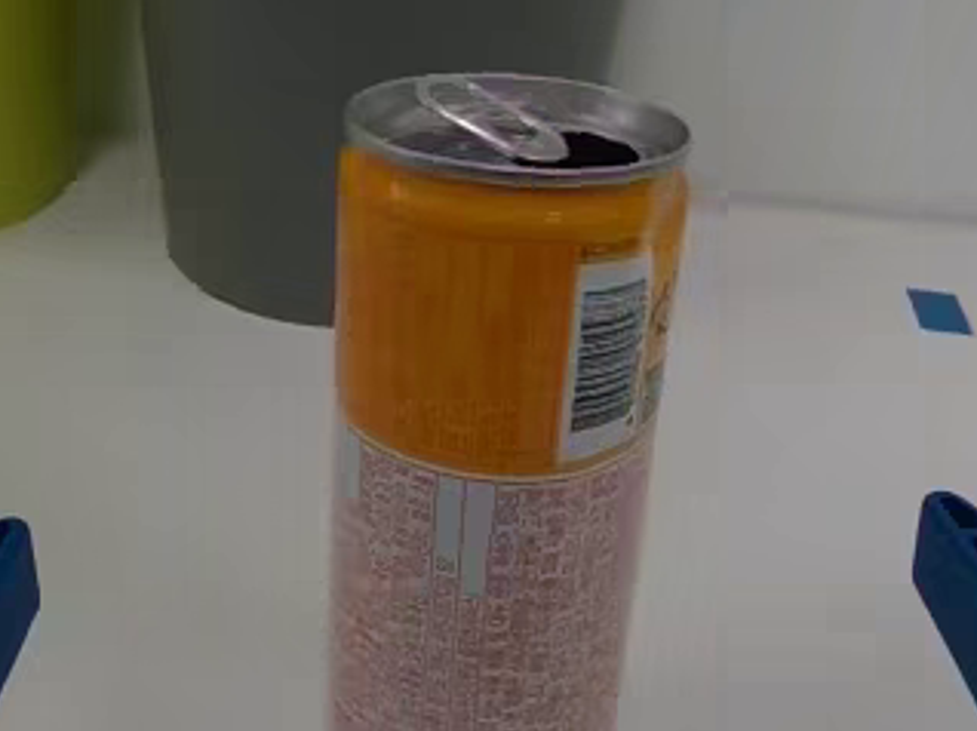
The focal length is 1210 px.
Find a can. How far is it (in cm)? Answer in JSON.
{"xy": [505, 296], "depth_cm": 16.1}
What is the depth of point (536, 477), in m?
0.170
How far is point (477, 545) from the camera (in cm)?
17.4
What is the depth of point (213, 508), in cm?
30.7
